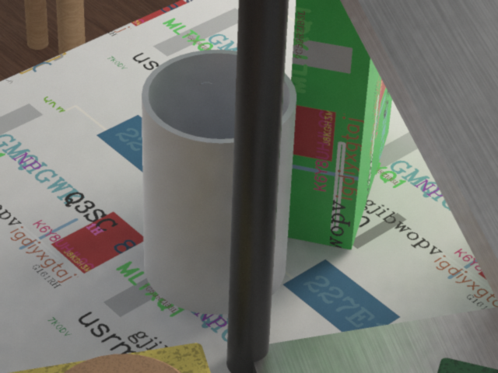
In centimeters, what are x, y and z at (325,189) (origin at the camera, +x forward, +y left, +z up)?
(81.2, -3.8, -0.1)

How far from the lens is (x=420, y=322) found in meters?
0.781

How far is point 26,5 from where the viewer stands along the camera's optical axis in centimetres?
210.2

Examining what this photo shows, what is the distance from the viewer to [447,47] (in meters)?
0.495

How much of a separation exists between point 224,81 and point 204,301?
0.353ft

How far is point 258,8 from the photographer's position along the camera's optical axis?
0.629m

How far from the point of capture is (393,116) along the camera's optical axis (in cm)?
92.2

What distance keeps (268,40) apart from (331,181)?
18.1 cm

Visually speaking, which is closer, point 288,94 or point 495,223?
point 495,223

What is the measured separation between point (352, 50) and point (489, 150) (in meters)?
0.303

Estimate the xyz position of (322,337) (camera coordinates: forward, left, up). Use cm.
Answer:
(77.1, -3.5, -7.2)

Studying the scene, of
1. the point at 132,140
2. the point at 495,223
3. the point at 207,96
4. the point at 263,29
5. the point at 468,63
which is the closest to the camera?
the point at 495,223

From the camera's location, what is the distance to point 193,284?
0.785 m

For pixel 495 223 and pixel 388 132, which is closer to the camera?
pixel 495 223

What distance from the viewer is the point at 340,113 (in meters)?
0.780

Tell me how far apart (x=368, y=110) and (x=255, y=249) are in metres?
0.115

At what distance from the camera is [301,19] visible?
0.751 meters

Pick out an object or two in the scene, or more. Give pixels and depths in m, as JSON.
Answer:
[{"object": "mug", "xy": [199, 179], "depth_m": 0.741}]
